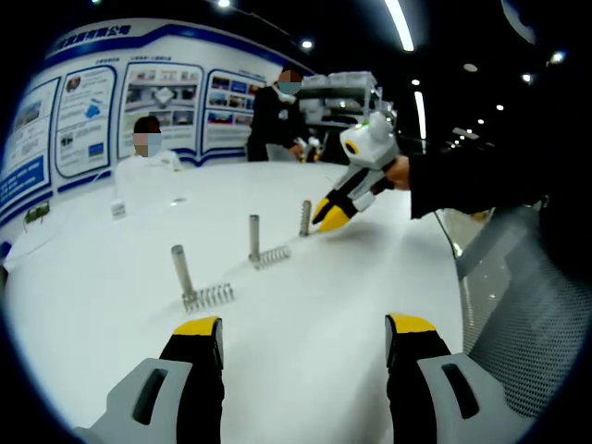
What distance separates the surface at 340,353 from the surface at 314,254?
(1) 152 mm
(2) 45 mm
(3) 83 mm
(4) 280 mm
(1) 152 mm
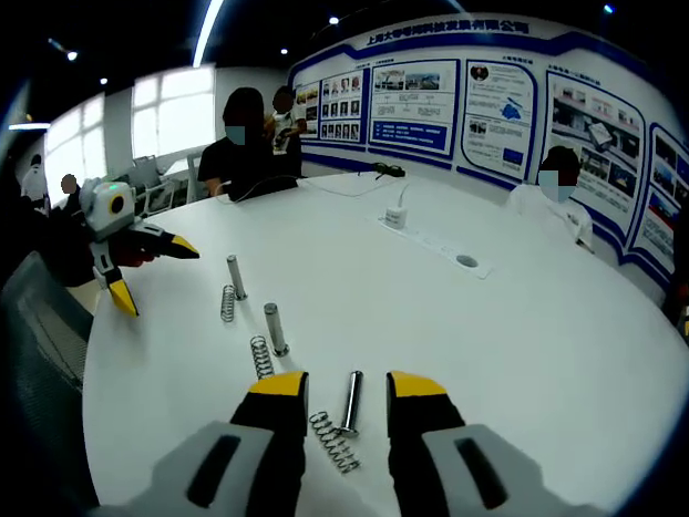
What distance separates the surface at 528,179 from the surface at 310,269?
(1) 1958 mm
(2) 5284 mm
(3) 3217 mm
(1) 1958 mm
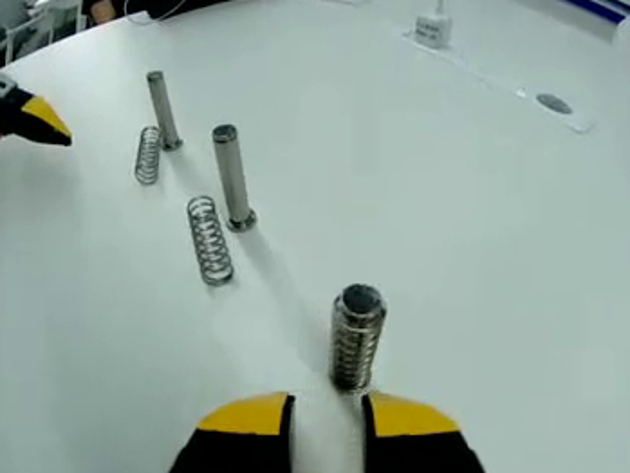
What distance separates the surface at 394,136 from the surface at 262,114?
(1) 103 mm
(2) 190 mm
(1) 103 mm
